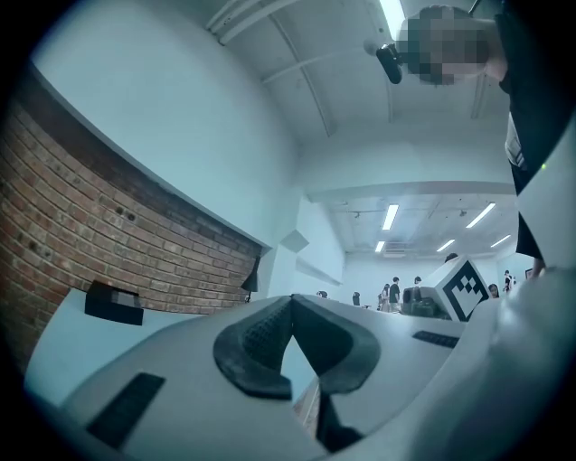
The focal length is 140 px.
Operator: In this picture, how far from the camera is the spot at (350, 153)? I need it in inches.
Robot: 57.9 in
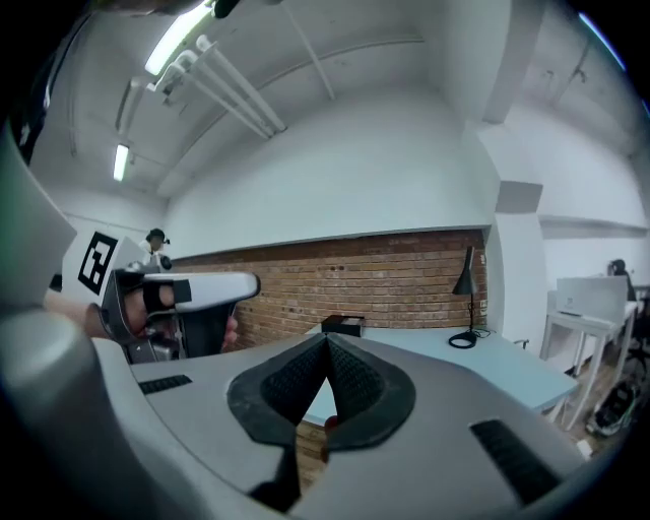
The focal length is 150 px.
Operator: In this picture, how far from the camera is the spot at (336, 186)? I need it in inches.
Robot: 43.2 in
